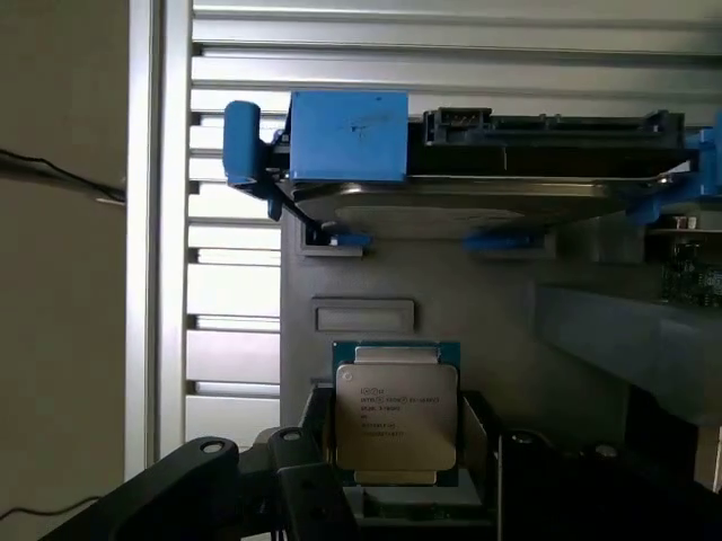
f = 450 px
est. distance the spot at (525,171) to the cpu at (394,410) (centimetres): 8.0
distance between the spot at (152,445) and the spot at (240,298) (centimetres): 10.4
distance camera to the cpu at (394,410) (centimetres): 13.7
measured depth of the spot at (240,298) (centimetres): 25.7
